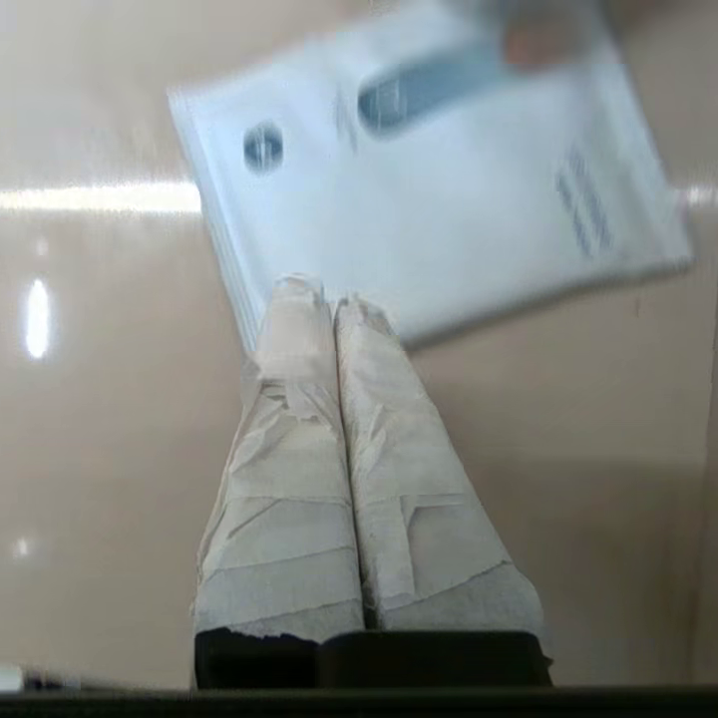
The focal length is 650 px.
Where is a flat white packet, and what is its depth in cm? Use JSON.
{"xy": [433, 179], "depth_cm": 18.3}
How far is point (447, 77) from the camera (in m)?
0.183
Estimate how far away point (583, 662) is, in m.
0.181
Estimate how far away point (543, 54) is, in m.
0.177
